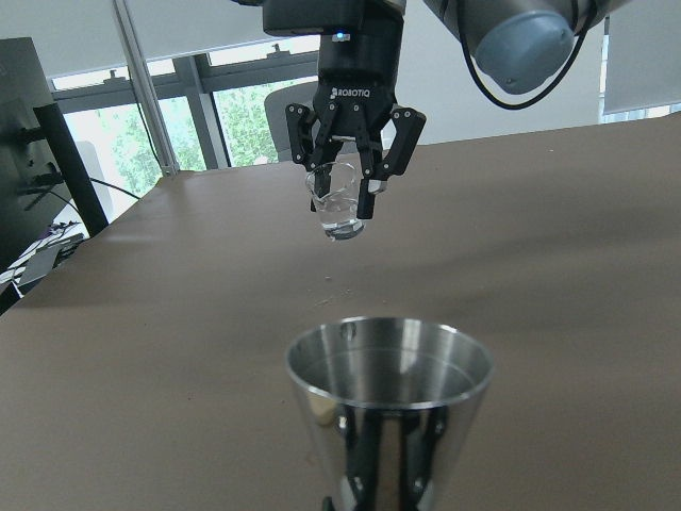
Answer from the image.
<question>Locate the jigger and estimate the distance from the camera (centimeters). Answer None if you can't see it.</question>
<answer>(x=387, y=394), 14.3cm</answer>
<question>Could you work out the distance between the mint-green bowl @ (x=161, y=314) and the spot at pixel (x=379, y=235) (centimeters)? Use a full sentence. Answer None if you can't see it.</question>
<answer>None</answer>
